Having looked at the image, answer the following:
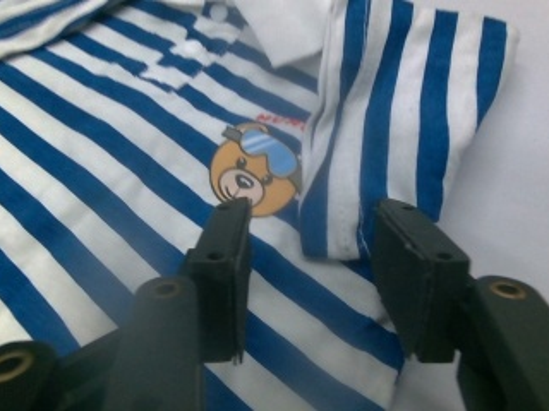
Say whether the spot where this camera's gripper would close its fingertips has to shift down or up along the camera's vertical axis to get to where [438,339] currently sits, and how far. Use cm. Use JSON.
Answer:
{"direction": "down", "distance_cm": 1.9}

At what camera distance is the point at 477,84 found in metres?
0.134

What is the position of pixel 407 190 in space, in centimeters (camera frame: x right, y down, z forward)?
(4.3, -0.5, 12.0)

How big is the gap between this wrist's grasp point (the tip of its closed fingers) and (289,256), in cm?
1.1

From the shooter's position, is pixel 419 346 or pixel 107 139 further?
pixel 107 139

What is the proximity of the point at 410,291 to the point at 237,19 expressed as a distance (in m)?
0.150

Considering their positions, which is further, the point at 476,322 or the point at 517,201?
the point at 517,201

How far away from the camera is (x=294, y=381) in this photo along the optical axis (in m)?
0.095

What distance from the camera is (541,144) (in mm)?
130

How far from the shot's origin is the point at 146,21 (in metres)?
0.189

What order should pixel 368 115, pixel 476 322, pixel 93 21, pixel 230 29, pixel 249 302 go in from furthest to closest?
pixel 93 21 > pixel 230 29 > pixel 368 115 > pixel 249 302 > pixel 476 322

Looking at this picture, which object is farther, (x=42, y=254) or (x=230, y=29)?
(x=230, y=29)

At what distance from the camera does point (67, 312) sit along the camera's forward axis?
111 mm

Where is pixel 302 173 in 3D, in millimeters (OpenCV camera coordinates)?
(10, -11, 129)

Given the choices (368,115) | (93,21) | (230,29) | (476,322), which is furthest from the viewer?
(93,21)

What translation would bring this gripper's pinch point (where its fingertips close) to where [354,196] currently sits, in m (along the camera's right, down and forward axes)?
(0.016, -0.009, 0.010)

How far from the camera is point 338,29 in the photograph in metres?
0.141

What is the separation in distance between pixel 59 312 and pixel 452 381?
0.111 meters

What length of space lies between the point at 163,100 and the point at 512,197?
13.4 cm

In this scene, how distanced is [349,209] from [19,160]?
0.128 metres

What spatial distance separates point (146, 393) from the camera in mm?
47

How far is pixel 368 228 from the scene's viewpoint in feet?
0.375

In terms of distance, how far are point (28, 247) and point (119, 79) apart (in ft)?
0.270

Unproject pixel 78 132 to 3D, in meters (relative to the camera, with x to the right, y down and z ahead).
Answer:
(-0.079, -0.029, 0.150)

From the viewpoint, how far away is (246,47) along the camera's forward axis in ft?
0.553

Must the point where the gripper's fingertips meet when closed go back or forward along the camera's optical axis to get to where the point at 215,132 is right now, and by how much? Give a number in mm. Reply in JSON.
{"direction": "forward", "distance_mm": 30}
